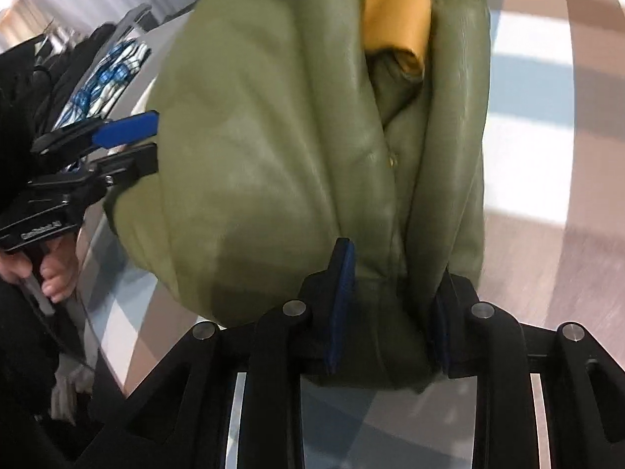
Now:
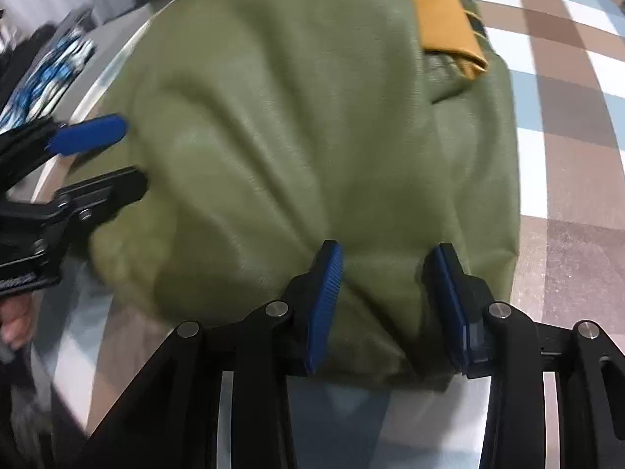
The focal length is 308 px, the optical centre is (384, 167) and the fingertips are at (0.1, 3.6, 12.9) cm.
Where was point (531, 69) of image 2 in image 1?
[569, 59]
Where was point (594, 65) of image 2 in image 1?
out of view
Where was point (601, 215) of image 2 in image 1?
out of view
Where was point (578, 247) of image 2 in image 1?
[597, 258]
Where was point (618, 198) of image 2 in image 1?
out of view
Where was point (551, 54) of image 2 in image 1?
[593, 43]
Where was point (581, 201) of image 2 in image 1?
[607, 208]
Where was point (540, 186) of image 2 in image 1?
[563, 190]
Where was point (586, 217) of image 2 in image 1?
[611, 225]
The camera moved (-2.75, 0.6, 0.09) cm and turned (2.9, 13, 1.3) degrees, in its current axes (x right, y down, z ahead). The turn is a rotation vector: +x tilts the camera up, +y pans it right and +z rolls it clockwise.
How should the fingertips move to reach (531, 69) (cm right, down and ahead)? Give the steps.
Same point in image 1: (569, 59)
Lens distortion: too large to triangulate
Estimated depth ≈ 22.3 cm
Right of the camera ≈ 12.1 cm
Down from the camera ≈ -8.1 cm
From the fingertips = (right, down, depth) - fingertips = (12.1, -8.1, 22.3) - (0.1, 3.6, 12.9) = (12.0, -11.7, 9.4) cm
Between the fingers? no
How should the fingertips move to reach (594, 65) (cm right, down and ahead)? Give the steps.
Same point in image 1: out of view, so can't triangulate
Estimated depth ≈ 22.4 cm
Right of the camera ≈ 19.4 cm
Down from the camera ≈ -9.5 cm
From the fingertips = (right, down, depth) - fingertips = (19.4, -9.5, 22.4) - (0.1, 3.6, 12.9) = (19.3, -13.1, 9.5) cm
Between the fingers? no
